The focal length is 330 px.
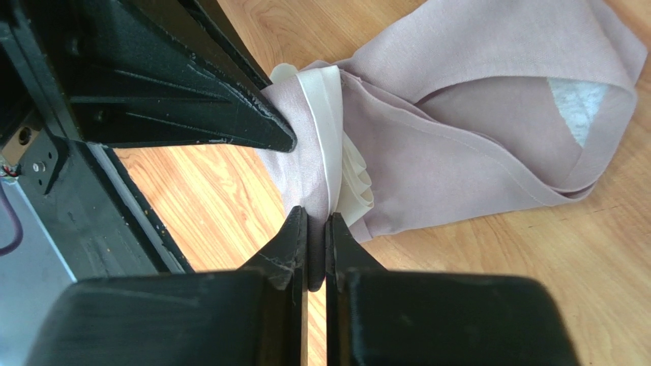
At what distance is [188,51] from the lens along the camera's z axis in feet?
0.326

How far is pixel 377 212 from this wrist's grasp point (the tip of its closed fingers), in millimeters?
32

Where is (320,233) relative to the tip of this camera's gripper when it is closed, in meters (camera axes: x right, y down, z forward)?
(0.000, 0.002, -0.026)

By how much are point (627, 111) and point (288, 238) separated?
0.412ft

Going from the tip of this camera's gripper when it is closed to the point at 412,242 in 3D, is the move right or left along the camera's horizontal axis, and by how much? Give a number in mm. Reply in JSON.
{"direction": "right", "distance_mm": 47}

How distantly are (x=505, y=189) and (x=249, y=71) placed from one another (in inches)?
4.46

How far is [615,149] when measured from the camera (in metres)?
0.118

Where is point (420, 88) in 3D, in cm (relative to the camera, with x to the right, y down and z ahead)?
(4.3, -4.1, 14.3)

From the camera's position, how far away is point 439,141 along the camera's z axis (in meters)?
0.143

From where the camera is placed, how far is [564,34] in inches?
4.62

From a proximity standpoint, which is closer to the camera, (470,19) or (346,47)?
(470,19)

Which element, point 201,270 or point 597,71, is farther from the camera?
point 201,270

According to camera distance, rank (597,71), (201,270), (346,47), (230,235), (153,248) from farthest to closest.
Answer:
(153,248) > (201,270) > (230,235) > (346,47) > (597,71)

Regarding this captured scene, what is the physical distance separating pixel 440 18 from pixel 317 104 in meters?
0.061

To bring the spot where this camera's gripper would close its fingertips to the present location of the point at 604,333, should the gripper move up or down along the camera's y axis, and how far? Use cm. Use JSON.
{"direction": "down", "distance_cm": 4.5}

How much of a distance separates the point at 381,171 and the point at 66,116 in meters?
0.125

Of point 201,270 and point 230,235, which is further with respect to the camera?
point 201,270

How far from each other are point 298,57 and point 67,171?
27.0 cm

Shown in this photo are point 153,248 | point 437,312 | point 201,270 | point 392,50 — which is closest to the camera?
point 437,312

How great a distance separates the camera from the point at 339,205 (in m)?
0.141

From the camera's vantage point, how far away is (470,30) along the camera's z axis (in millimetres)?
130

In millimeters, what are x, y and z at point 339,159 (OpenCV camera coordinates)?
(7, -9, 134)

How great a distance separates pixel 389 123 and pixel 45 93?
127 mm

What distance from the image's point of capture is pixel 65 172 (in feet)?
1.020

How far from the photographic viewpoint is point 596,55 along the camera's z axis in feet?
0.371

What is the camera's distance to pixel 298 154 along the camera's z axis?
0.135m

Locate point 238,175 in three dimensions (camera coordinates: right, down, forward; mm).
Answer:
(-54, -4, 212)
